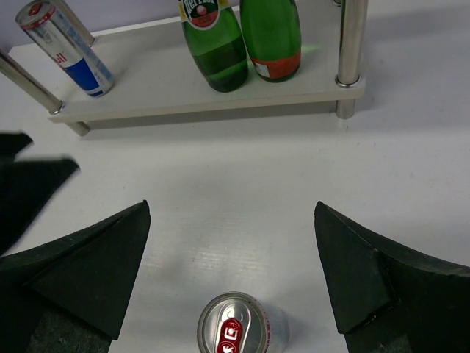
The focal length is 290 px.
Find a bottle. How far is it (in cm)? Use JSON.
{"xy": [211, 29], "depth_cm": 31.3}
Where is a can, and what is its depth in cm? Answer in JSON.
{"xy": [42, 21], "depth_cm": 35.9}
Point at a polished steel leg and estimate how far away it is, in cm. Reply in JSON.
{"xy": [348, 29], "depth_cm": 29.0}
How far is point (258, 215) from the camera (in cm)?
37.3
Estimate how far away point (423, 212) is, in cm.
32.4
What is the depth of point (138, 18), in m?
0.651
